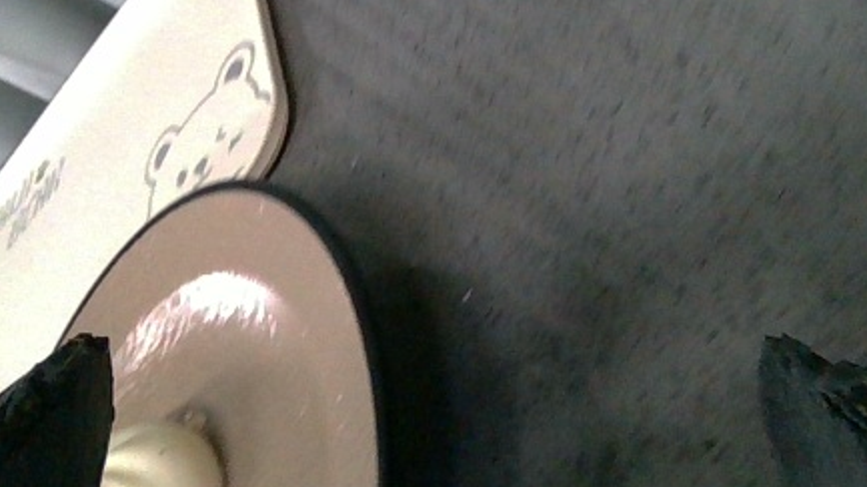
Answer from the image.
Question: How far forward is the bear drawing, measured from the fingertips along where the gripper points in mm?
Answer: 271 mm.

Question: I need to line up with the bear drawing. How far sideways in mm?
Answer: Left: 75 mm.

